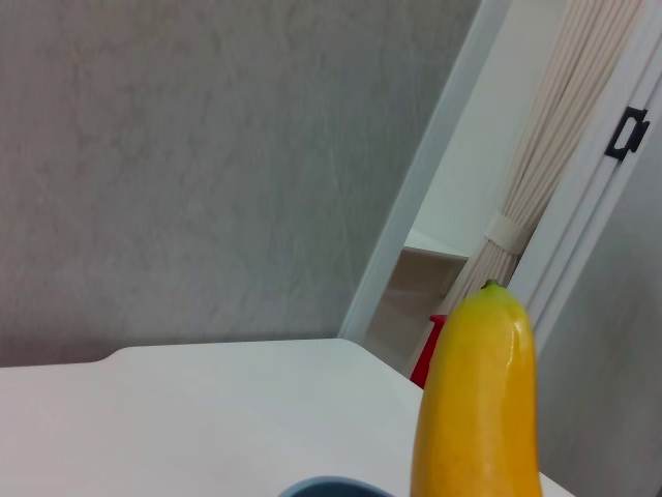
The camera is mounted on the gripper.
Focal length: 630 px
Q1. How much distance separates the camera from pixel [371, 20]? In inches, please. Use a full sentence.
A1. Relative to the camera, pixel [371, 20] sits at a depth of 27.4 in.

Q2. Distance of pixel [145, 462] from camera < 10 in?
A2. no

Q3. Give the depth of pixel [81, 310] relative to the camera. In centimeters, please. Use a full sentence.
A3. The depth of pixel [81, 310] is 59.6 cm.

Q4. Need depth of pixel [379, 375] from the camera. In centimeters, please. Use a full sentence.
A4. The distance between the lens and pixel [379, 375] is 88.5 cm.

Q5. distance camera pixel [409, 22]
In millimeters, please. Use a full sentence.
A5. Along the camera's viewing axis, pixel [409, 22] is 741 mm out.

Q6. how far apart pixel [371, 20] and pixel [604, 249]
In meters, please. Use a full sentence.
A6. In the real scene, pixel [371, 20] and pixel [604, 249] are separated by 1.008 m, point to point.

